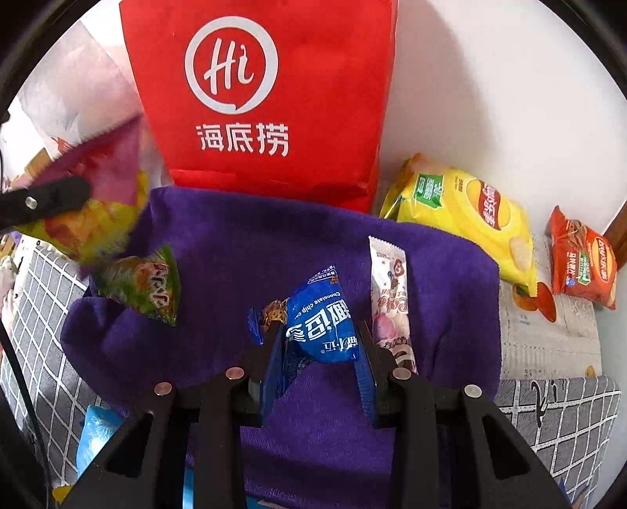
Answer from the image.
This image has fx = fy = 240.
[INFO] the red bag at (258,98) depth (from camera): 5.5 inches
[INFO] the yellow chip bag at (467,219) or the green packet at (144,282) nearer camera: the green packet
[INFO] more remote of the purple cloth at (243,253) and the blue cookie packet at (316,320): the purple cloth
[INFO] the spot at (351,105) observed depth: 5.0 inches
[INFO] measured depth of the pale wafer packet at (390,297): 6.1 inches
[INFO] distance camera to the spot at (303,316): 4.4 inches
